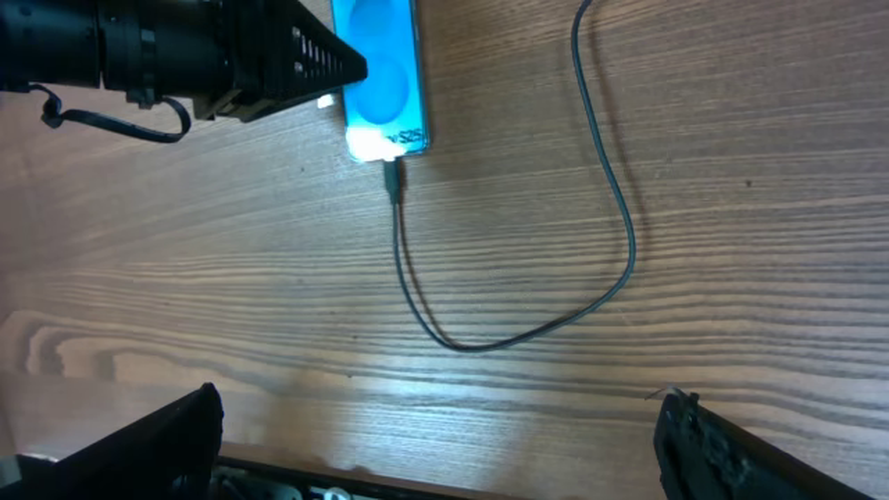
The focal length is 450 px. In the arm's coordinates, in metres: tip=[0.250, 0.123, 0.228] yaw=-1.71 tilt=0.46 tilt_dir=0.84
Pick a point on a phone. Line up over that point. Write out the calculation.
Phone: at (375, 22)
Going straight down, the gripper lands at: (573, 242)
Offset right in the picture ≈ -0.148 m
Offset up in the picture ≈ 0.157 m
Picture right, in the arm's axes = (cos(yaw), sin(yaw)) = (cos(-1.71), sin(-1.71)) = (-0.139, -0.990)
Picture up, in the arm's axes = (-sin(yaw), cos(yaw)) = (0.990, -0.139)
Move = offset right · picture right + offset up · picture up = -0.148 · (-0.139, -0.990) + 0.157 · (0.990, -0.139) = (0.176, 0.125) m
New position = tip + move = (0.250, 0.123) + (0.176, 0.125) = (0.426, 0.248) m
Length of the move = √(0.176² + 0.125²) = 0.216 m
Lined up before the move (within 0.02 m)? 0.216 ≥ 0.02, so no
